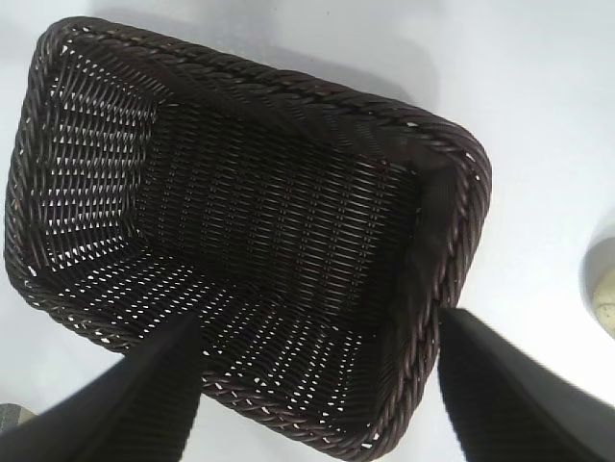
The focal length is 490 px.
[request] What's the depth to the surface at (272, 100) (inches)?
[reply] Looks like 10.9 in.
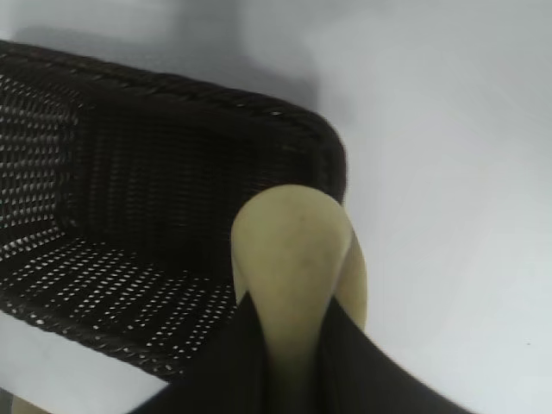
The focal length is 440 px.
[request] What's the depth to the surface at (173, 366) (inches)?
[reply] Looks like 11.4 in.
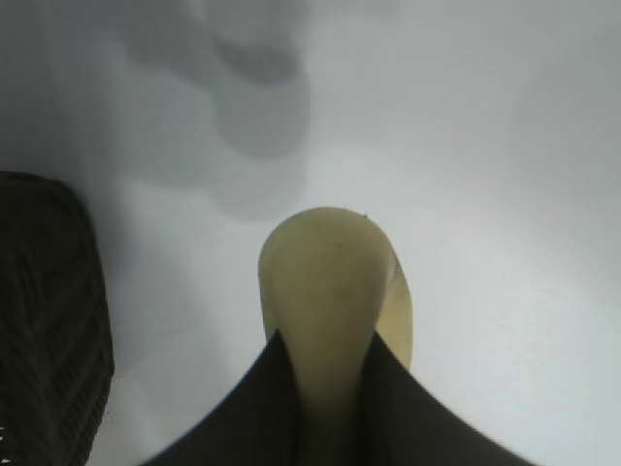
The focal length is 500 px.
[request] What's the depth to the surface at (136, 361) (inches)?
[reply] Looks like 11.0 in.
